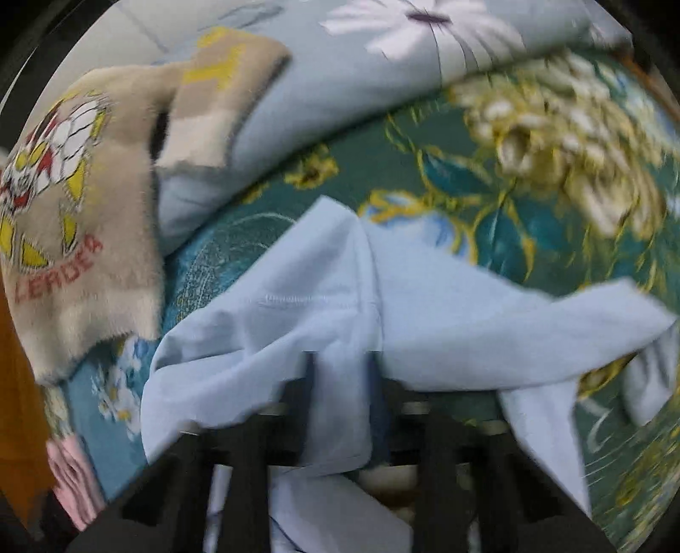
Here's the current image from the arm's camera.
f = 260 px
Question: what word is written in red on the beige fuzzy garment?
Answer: leader

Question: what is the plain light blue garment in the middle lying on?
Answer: it's lying on dark green bedding.

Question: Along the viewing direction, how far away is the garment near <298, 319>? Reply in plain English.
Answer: I'd estimate 14.0 cm.

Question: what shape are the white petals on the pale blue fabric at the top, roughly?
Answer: elongated

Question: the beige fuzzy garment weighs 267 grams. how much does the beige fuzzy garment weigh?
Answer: 267 grams

